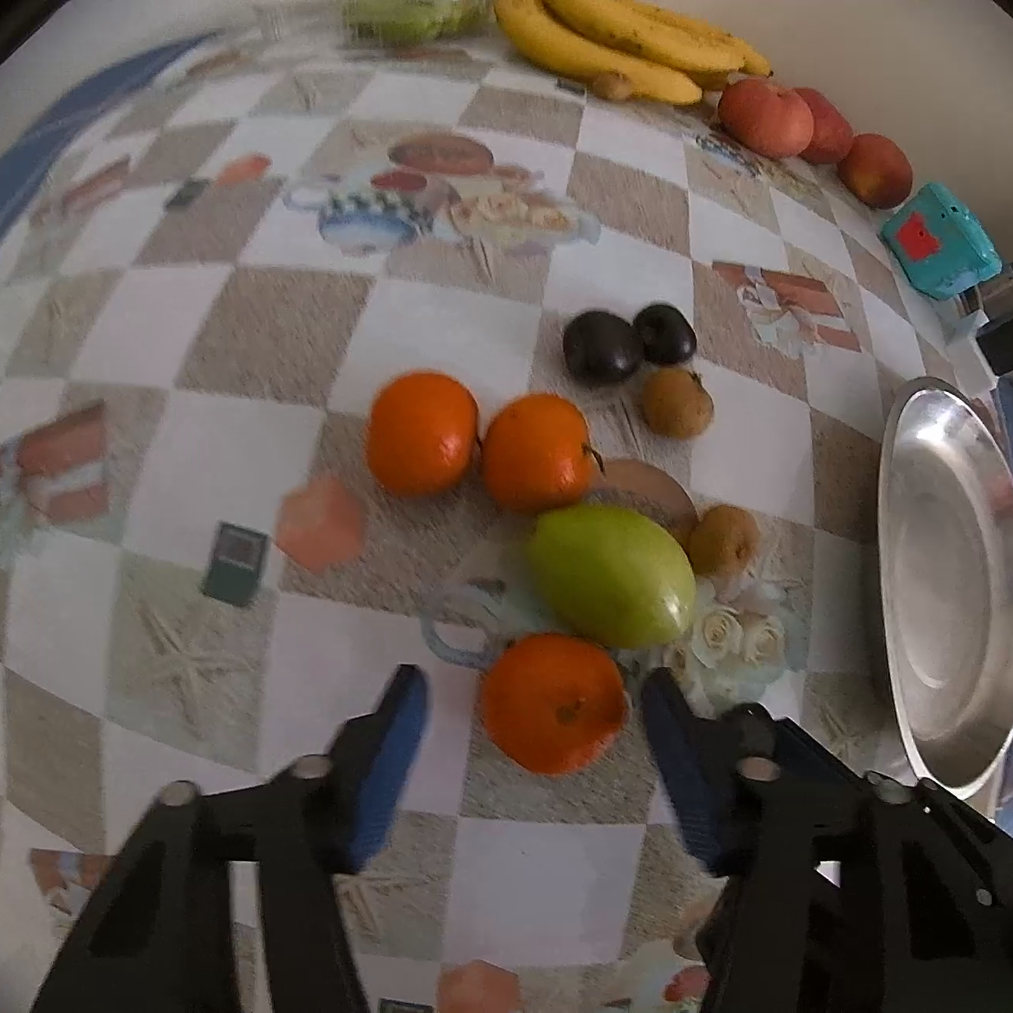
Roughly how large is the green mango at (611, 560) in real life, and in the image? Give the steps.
Real span ≈ 3.8 cm
Endpoints: (604, 644), (617, 506)
Span in the image = √((617 - 604)² + (644 - 506)²) = 139 px
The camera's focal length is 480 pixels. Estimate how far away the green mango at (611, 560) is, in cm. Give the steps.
Depth = focal length × real span / span in the image = 480 × 3.8 / 139 = 13.1 cm
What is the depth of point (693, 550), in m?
0.156
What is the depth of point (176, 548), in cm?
12.7
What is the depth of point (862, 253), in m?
0.239
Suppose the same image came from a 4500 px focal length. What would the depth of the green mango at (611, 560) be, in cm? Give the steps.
Depth = focal length × real span / span in the image = 4500 × 3.8 / 139 = 123.0 cm
